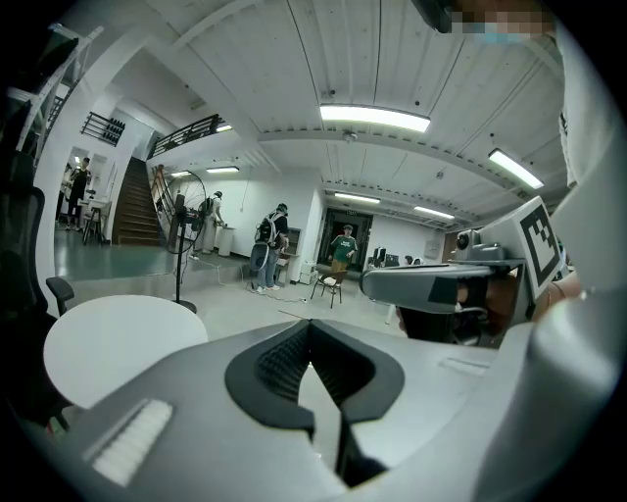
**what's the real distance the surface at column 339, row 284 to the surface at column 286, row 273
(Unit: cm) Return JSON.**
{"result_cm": 117.7}

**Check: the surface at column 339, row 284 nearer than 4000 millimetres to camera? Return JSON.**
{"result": true}

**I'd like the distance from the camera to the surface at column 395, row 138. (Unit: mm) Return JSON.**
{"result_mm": 1818}

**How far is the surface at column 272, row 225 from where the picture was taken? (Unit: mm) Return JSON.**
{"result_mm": 2347}

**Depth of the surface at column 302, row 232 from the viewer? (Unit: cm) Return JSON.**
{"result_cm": 340.9}

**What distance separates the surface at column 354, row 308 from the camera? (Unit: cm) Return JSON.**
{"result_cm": 266.2}

